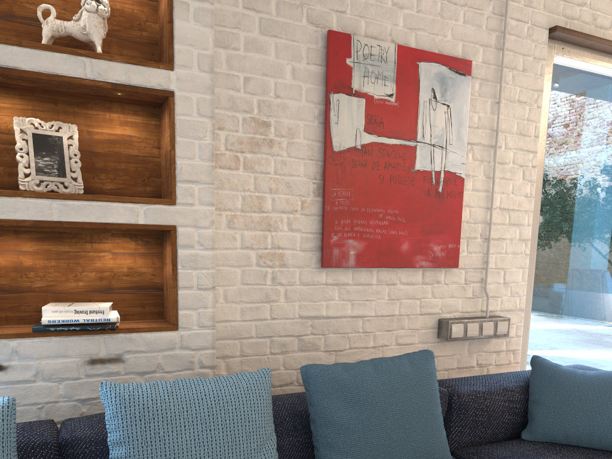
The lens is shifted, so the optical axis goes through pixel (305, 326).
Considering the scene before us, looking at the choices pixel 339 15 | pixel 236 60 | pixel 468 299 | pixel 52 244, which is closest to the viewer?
pixel 52 244

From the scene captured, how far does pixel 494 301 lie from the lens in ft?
8.93

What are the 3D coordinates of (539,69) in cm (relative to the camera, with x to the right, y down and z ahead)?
(118, -129, 262)

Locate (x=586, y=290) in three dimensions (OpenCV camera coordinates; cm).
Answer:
(169, -22, 315)

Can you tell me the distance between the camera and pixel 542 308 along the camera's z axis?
9.89 feet

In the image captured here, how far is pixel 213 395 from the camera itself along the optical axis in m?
1.56

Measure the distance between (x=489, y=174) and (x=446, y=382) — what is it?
1092 mm

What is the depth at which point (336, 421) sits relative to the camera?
1.72 m

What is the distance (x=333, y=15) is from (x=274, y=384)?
154 cm

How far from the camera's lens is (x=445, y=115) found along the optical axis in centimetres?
238

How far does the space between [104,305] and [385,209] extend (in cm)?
126

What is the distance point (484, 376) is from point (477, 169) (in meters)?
1.01

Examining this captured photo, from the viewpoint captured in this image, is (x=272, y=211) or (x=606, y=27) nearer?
(x=272, y=211)

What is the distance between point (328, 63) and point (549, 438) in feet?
5.82

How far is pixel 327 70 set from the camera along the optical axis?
2.11 meters

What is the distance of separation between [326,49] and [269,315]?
1114 millimetres

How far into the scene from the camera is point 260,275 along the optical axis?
7.07ft

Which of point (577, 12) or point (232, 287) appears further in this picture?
point (577, 12)

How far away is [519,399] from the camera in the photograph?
2253mm

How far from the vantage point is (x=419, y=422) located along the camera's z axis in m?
1.83

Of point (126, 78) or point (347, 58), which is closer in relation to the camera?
point (126, 78)

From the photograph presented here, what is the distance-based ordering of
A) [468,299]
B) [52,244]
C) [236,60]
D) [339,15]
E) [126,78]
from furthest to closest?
1. [468,299]
2. [339,15]
3. [236,60]
4. [52,244]
5. [126,78]

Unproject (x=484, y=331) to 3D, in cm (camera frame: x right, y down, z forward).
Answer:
(89, 3, 261)
